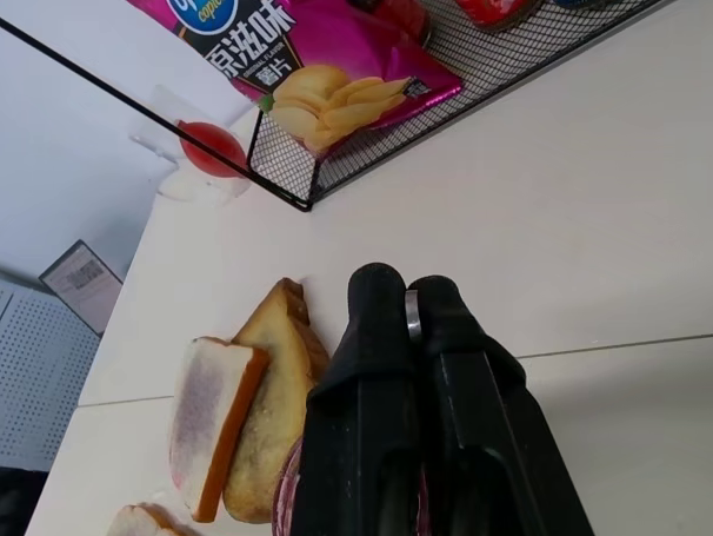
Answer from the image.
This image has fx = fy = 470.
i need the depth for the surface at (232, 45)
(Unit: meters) 0.282 meters
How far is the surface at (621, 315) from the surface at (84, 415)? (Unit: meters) 0.671 meters
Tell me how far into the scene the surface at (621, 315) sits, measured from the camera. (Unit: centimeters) 18.0 centimeters
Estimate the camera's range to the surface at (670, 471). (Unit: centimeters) 15.0 centimeters
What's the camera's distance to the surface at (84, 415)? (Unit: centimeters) 62.3 centimeters
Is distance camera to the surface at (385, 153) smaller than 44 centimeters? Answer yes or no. Yes
